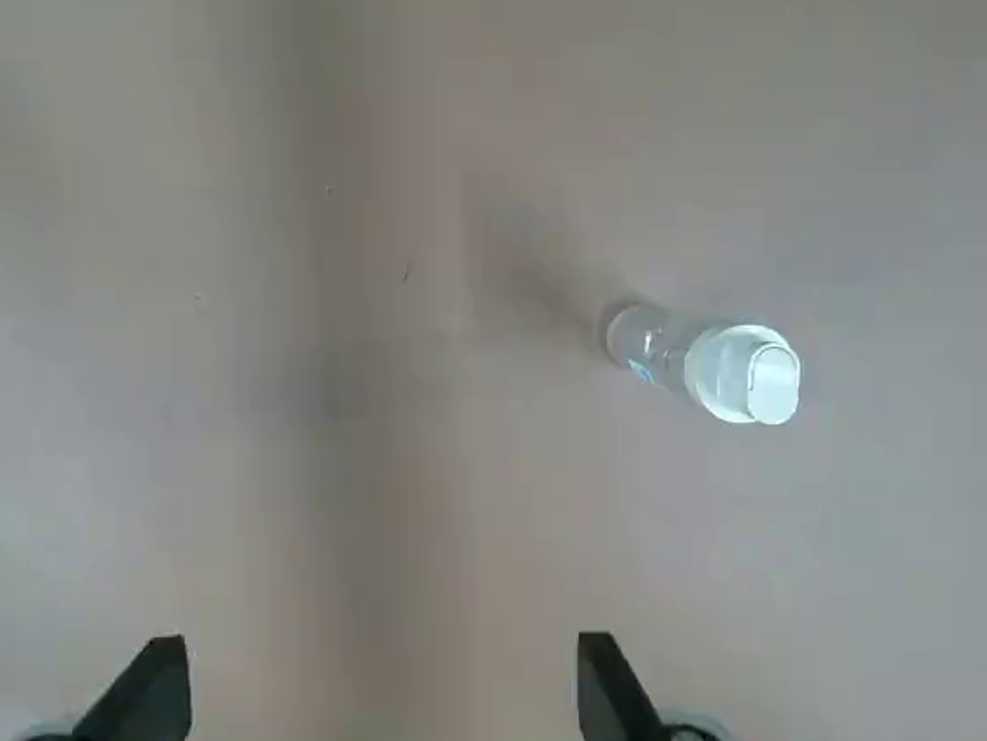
Along the gripper's pointing direction, would the condiment bottle located at <706, 366> lie beyond a 0.14 m advance? Return a boolean.
Answer: True
Find how much the condiment bottle located at <706, 366> is above or below the end effector axis, per the wrist camera. Use a full sentence.
Answer: Viewed through the wrist-mounted camera, the condiment bottle located at <706, 366> is displaced vertically from the gripper's boresight by 0.045 m up.
To center the gripper on the condiment bottle located at <706, 366>, go left or right? Use a full sentence.
Answer: To grasp the condiment bottle located at <706, 366>, the jaws have to slide right.
